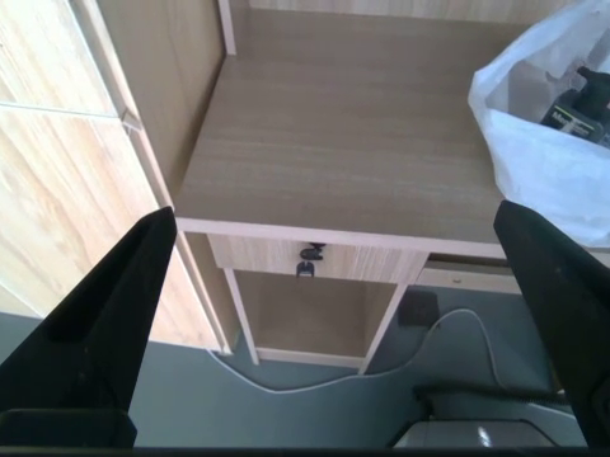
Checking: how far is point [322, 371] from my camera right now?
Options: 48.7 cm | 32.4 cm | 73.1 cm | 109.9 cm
109.9 cm
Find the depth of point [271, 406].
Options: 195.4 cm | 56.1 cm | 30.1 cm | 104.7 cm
104.7 cm
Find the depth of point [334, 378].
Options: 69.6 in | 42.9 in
42.9 in
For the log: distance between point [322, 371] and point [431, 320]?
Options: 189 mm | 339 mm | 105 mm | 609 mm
339 mm
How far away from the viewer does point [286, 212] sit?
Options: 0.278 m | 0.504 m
0.504 m
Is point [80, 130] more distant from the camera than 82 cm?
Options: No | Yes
No
